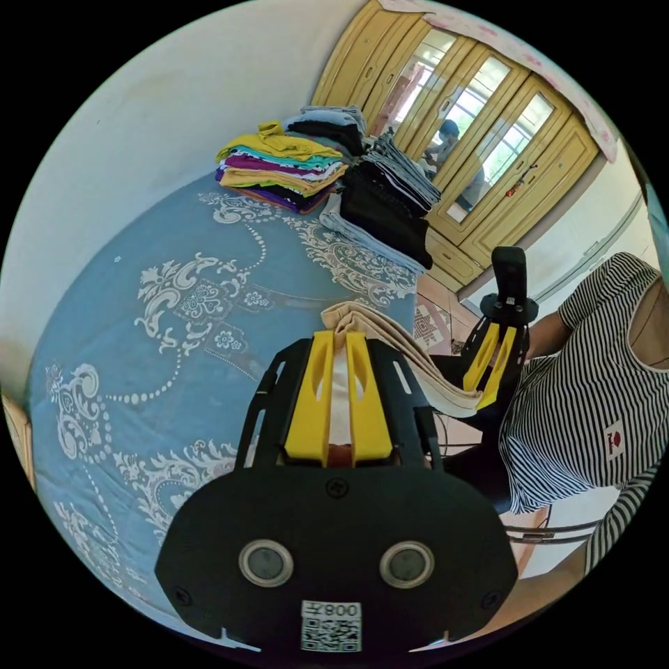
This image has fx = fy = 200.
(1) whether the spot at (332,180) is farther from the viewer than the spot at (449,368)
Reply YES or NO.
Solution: YES
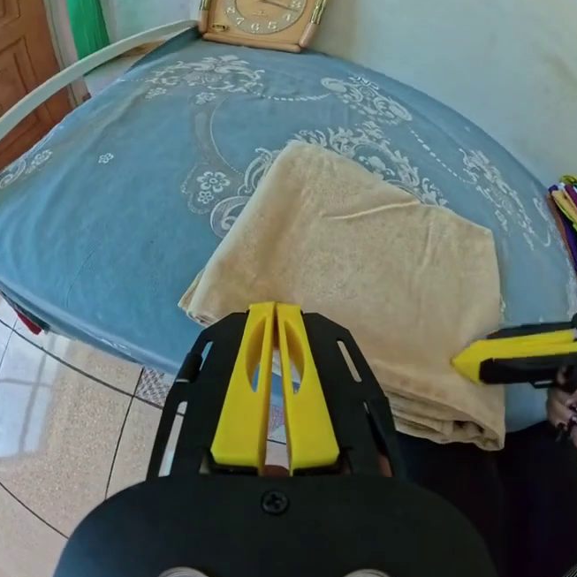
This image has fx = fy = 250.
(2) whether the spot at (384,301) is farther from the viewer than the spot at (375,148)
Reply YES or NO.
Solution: NO
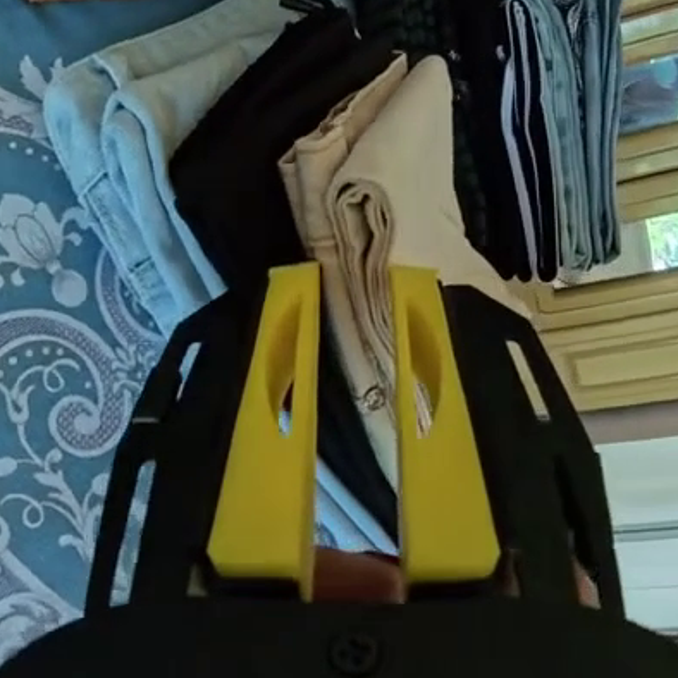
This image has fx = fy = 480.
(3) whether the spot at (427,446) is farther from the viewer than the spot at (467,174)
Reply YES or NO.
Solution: NO
